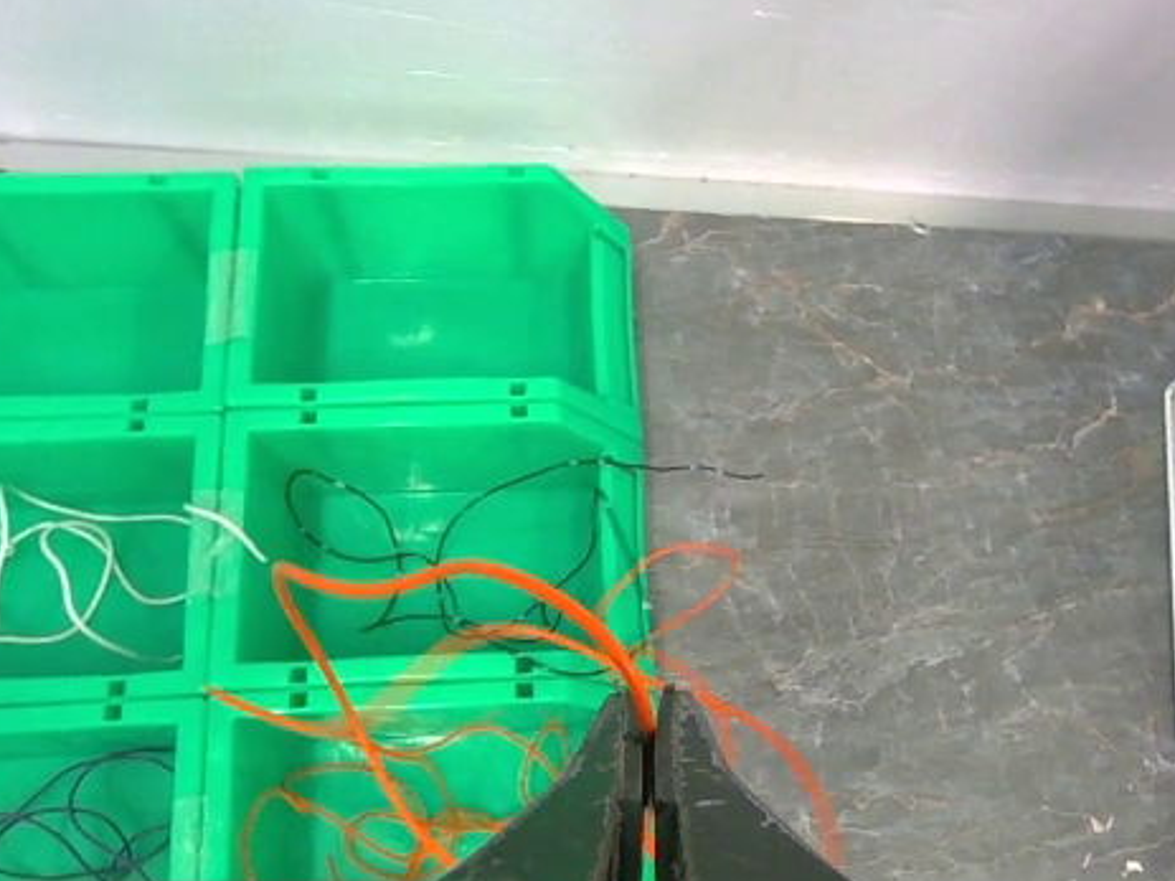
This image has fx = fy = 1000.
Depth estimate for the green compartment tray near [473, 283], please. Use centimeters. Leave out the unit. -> 53
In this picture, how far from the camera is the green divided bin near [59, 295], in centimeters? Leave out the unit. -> 51
